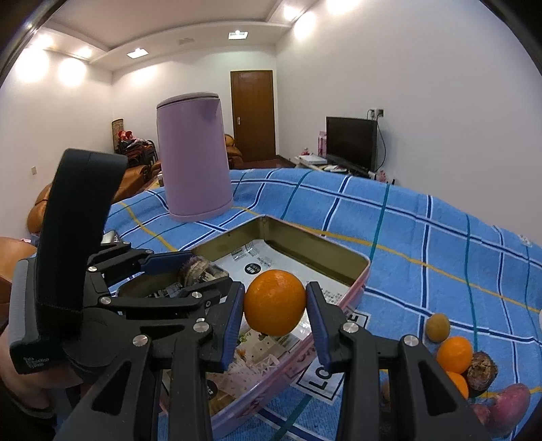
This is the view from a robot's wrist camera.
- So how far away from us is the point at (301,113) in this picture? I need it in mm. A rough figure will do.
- Roughly 2795 mm
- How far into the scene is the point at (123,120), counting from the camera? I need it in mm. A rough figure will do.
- Roughly 2952 mm
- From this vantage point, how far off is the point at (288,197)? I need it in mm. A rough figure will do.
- Roughly 362 mm
